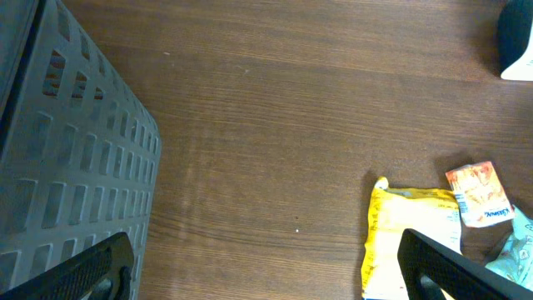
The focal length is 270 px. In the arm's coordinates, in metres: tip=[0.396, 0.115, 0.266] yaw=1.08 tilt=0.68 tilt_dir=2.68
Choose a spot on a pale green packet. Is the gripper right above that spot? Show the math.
Pale green packet: at (511, 265)
Going straight down, the gripper lands at: (270, 222)
Error right in the image ~ 0.294 m
Error up in the image ~ -0.047 m
Image right, in the arm's axes = (cos(yaw), sin(yaw)) = (cos(1.08), sin(1.08)) = (0.471, 0.882)
Image up, in the arm's axes = (-sin(yaw), cos(yaw)) = (-0.882, 0.471)
Move = error right * image right + error up * image up = 0.294 * (0.471, 0.882) + (-0.047) * (-0.882, 0.471) = (0.180, 0.237) m
New position = tip + move = (0.396, 0.115) + (0.180, 0.237) = (0.576, 0.352) m
Length of the move = sqrt(0.180**2 + 0.237**2) = 0.298 m
Lined up (within 0.02 m)? 0.298 >= 0.02, so no
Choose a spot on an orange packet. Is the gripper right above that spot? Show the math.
Orange packet: at (485, 207)
Going straight down, the gripper lands at: (270, 222)
Error right in the image ~ 0.273 m
Error up in the image ~ 0.021 m
Image right, in the arm's axes = (cos(yaw), sin(yaw)) = (cos(1.08), sin(1.08)) = (0.471, 0.882)
Image up, in the arm's axes = (-sin(yaw), cos(yaw)) = (-0.882, 0.471)
Move = error right * image right + error up * image up = 0.273 * (0.471, 0.882) + 0.021 * (-0.882, 0.471) = (0.110, 0.251) m
New position = tip + move = (0.396, 0.115) + (0.110, 0.251) = (0.506, 0.366) m
Length of the move = sqrt(0.110**2 + 0.251**2) = 0.274 m
Lined up (within 0.02 m)? 0.274 >= 0.02, so no
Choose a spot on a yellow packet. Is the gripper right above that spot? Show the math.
Yellow packet: at (420, 209)
Going straight down, the gripper lands at: (270, 222)
Error right in the image ~ 0.192 m
Error up in the image ~ 0.018 m
Image right, in the arm's axes = (cos(yaw), sin(yaw)) = (cos(1.08), sin(1.08)) = (0.471, 0.882)
Image up, in the arm's axes = (-sin(yaw), cos(yaw)) = (-0.882, 0.471)
Move = error right * image right + error up * image up = 0.192 * (0.471, 0.882) + 0.018 * (-0.882, 0.471) = (0.075, 0.178) m
New position = tip + move = (0.396, 0.115) + (0.075, 0.178) = (0.471, 0.293) m
Length of the move = sqrt(0.075**2 + 0.178**2) = 0.193 m
Lined up (within 0.02 m)? 0.193 >= 0.02, so no
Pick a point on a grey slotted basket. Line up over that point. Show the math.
Grey slotted basket: at (82, 145)
Going straight down, the gripper lands at: (270, 222)
Error right in the image ~ -0.133 m
Error up in the image ~ 0.056 m
Image right, in the arm's axes = (cos(yaw), sin(yaw)) = (cos(1.08), sin(1.08)) = (0.471, 0.882)
Image up, in the arm's axes = (-sin(yaw), cos(yaw)) = (-0.882, 0.471)
Move = error right * image right + error up * image up = -0.133 * (0.471, 0.882) + 0.056 * (-0.882, 0.471) = (-0.112, -0.091) m
New position = tip + move = (0.396, 0.115) + (-0.112, -0.091) = (0.284, 0.024) m
Length of the move = sqrt((-0.112)**2 + (-0.091)**2) = 0.144 m
Lined up already (within 0.02 m)? 0.144 >= 0.02, so no
